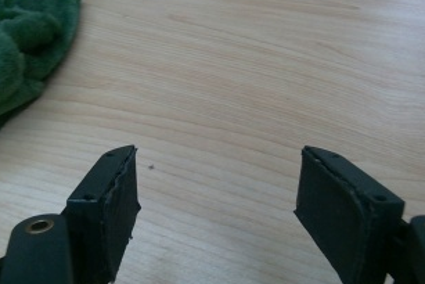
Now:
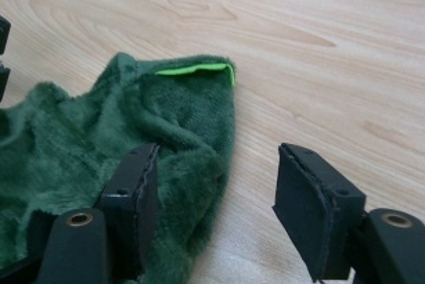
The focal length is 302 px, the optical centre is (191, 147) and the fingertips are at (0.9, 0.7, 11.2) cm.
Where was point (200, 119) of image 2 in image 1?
[48, 11]
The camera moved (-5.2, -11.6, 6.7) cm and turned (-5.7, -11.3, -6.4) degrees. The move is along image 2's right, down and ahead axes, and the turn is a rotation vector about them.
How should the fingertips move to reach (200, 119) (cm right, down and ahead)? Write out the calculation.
Match in image 1: (48, 11)
Lens distortion: small
Without the rotation = (48, 11) rotated by (5.7, 11.3, 6.4) degrees = (127, -28)
Parallax in y = -28 − 119 = -147 px
Pixels from centre = -28 − 147 = -175 px
Depth = (focal length × move down − pixels from centre × move ahead) / parallax = (302 × (-11.6) − (-175) × 6.7) / (-147) = (-3503.2 − (-1172.5)) / (-147) = -2330.7 / (-147) = 15.9 cm
Right of the camera = (x − centre x) × depth / focal length = (200 − 191) × 15.9 / 302 = 0.5 cm
Down from the camera = (y − centre y) × depth / focal length = (119 − 147) × 15.9 / 302 = -1.5 cm
From the fingertips = (right, down, depth) − fingertips = (0.5, -1.5, 15.9) − (0.9, 0.7, 11.2) = (-0.4, -2.2, 4.7) cm
Would closing now pinch that exact spot? no
